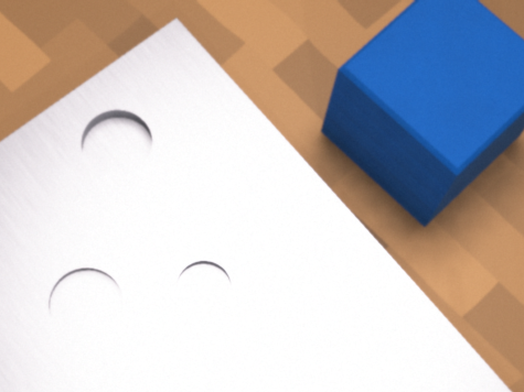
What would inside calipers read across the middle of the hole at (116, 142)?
2.7 cm.
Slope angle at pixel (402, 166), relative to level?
90°.
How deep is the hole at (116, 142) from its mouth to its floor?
0.7 cm.
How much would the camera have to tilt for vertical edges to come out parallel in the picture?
69°.
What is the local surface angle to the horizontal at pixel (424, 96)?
0°.
